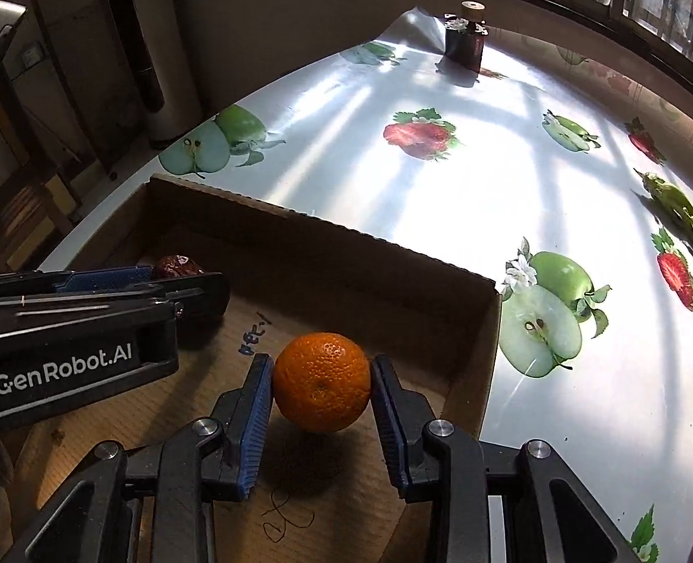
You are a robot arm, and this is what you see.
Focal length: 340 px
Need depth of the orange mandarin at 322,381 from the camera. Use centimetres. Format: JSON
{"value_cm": 11.2}

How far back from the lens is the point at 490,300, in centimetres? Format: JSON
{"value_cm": 13.3}

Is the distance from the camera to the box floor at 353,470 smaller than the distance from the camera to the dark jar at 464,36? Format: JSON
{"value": true}

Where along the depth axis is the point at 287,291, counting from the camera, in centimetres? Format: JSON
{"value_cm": 16.7}

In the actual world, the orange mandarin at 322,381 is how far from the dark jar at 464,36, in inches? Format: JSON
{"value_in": 18.3}

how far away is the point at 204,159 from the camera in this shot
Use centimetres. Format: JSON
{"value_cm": 22.4}

